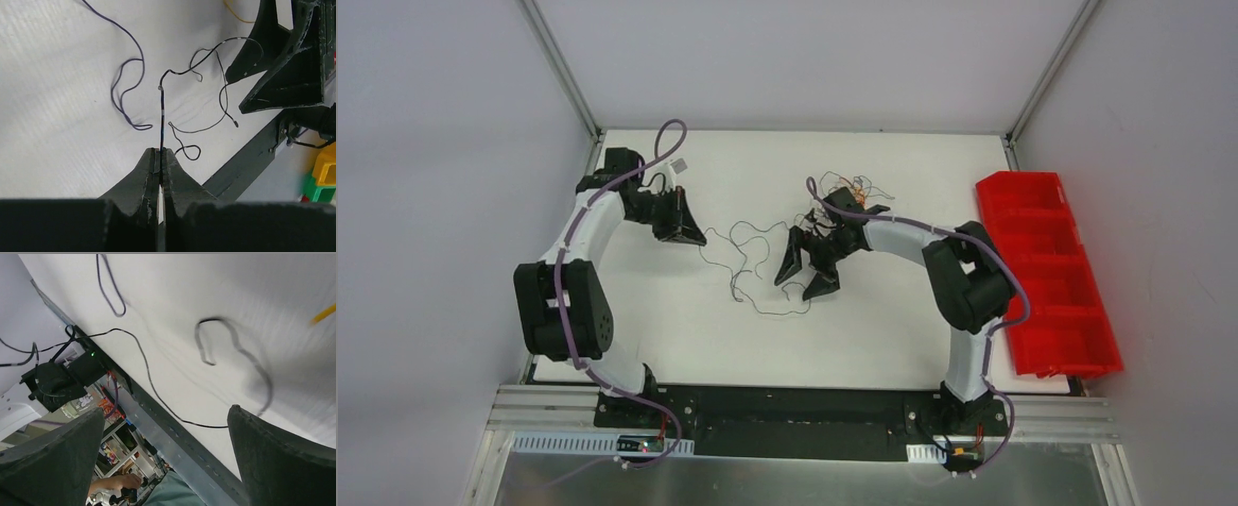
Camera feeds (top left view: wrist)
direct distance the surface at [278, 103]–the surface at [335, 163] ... 78.8 cm.
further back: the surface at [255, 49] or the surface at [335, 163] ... The surface at [335, 163].
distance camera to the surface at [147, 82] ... 30.2 cm.
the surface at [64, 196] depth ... 27.9 cm.
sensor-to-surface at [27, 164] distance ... 24.0 cm.
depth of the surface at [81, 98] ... 25.4 cm.
